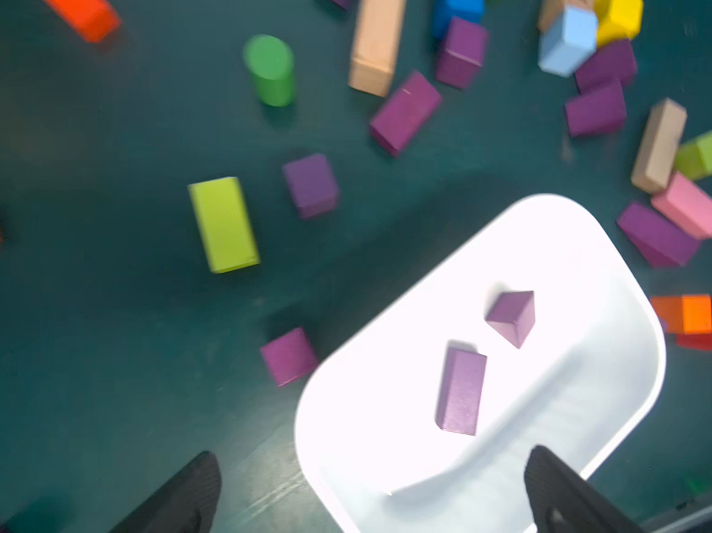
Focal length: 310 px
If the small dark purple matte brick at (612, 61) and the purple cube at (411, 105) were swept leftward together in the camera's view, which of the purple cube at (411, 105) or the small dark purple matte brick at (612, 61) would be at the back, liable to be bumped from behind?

the small dark purple matte brick

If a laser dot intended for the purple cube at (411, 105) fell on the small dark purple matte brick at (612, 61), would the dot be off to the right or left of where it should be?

right

